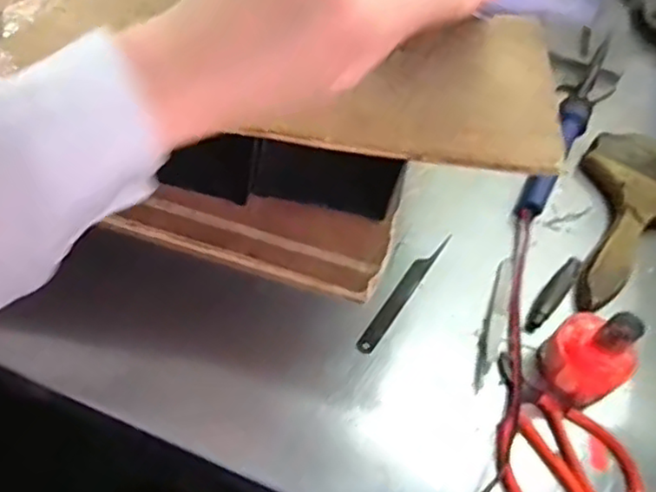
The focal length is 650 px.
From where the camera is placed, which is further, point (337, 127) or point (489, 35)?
point (489, 35)

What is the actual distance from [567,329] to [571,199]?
0.497ft

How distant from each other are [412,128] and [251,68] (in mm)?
134

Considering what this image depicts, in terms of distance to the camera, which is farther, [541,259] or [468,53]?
[541,259]

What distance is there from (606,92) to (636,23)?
0.120 meters

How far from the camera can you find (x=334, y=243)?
479 millimetres

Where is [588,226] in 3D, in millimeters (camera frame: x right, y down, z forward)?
(195, -15, 546)

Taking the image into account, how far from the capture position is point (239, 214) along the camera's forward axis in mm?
479

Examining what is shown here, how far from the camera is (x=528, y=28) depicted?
0.419 metres

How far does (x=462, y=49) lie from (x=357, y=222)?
0.143m

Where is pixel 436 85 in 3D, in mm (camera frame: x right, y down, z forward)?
(59, -92, 385)

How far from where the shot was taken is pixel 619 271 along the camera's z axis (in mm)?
506

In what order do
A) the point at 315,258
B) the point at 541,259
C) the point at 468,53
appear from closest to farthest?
the point at 468,53 → the point at 315,258 → the point at 541,259

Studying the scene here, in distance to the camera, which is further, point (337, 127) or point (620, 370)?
point (620, 370)

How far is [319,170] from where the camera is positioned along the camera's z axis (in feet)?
2.001

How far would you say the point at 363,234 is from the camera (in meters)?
0.486

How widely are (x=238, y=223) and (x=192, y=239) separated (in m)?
0.038

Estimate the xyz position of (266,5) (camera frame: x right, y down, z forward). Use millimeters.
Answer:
(-23, -89, 239)

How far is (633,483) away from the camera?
42.1cm

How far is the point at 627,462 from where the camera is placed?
0.426 m

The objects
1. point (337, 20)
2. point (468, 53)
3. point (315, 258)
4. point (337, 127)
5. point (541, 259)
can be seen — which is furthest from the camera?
point (541, 259)

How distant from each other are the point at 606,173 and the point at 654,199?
0.128 ft

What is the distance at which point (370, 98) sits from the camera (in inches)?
14.14
